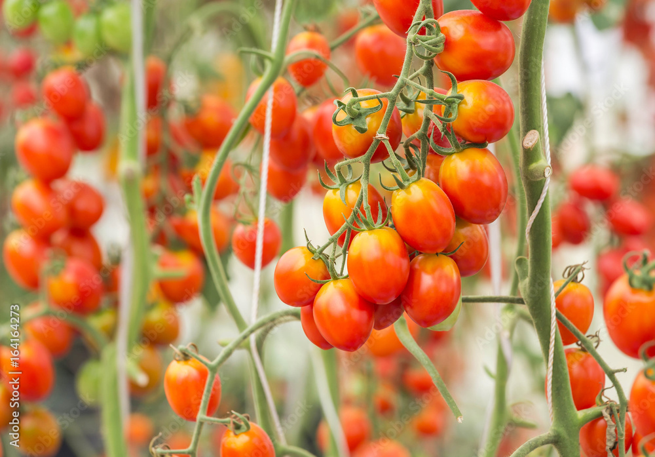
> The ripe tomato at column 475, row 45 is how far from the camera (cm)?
It's about 40.2 centimetres away.
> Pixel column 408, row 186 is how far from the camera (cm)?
It's about 39.9 centimetres away.
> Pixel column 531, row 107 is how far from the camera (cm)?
It's about 41.8 centimetres away.
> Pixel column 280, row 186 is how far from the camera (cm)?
It's about 59.7 centimetres away.
